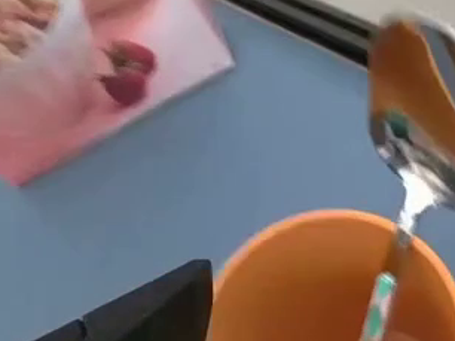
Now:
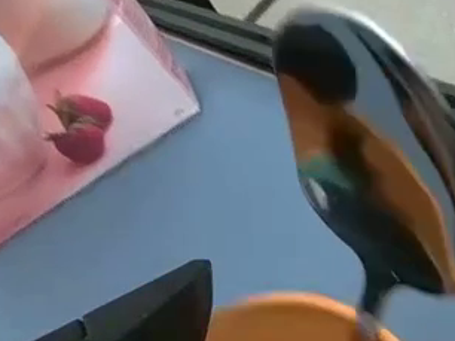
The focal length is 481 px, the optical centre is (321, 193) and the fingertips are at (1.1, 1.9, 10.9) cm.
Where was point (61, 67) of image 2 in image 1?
[118, 16]
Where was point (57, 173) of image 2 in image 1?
[102, 111]
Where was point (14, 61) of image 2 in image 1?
[78, 7]
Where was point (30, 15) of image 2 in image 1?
out of view
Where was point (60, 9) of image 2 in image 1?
out of view
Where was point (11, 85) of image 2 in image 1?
[73, 28]
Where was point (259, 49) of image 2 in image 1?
[286, 10]
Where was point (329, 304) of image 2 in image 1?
[369, 217]
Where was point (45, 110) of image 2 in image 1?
[99, 54]
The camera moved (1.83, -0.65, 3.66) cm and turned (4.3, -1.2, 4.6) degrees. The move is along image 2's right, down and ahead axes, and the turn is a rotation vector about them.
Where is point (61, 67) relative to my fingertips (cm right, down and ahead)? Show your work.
Same point in image 1: (118, 16)
Lens distortion: small
Corrected for the turn = (118, 16) rotated by (-4.3, 1.2, -4.6) degrees = (123, 73)
Disparity in x = 123 − 61 = 62 px
Pixels from centre = 123 − 321 = -198 px
Depth = (focal length × move right − pixels from centre × move ahead) ÷ disparity = (481 × 1.83 − (-198) × 3.66) ÷ 62 = (880.23 − (-724.68)) ÷ 62 = 1604.91 ÷ 62 = 25.9 cm
Right of the camera ≈ -14.2 cm
Down from the camera ≈ -6.8 cm
Offset = (right, down, depth) − fingertips = (-14.2, -6.8, 25.9) − (1.1, 1.9, 10.9) = (-15.3, -8.7, 15.0) cm
Would closing now pinch that exact spot? no
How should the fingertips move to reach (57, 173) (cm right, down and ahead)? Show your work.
Same point in image 1: (102, 111)
Lens distortion: small
Corrected for the turn = (102, 111) rotated by (-4.3, 1.2, -4.6) degrees = (112, 165)
Disparity in x = 112 − 57 = 55 px
Pixels from centre = 112 − 321 = -209 px
Depth = (focal length × move right − pixels from centre × move ahead) ÷ disparity = (481 × 1.83 − (-209) × 3.66) ÷ 55 = (880.23 − (-764.94)) ÷ 55 = 1645.17 ÷ 55 = 29.9 cm
Right of the camera ≈ -16.6 cm
Down from the camera ≈ -1.3 cm
Offset = (right, down, depth) − fingertips = (-16.6, -1.3, 29.9) − (1.1, 1.9, 10.9) = (-17.7, -3.2, 19.0) cm
Would closing now pinch that exact spot? no
